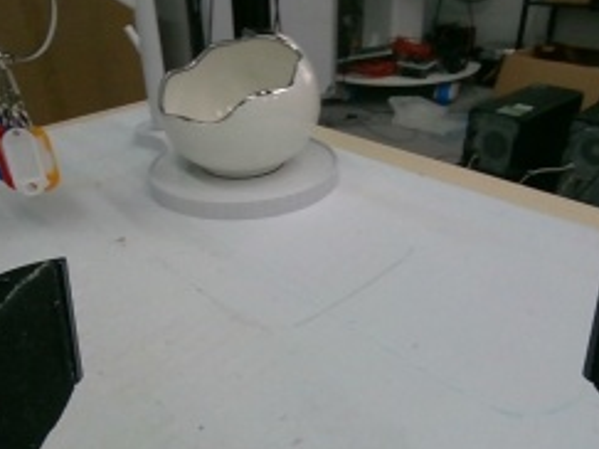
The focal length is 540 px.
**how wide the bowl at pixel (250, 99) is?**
0.125 meters

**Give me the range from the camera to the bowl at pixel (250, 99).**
0.391 meters

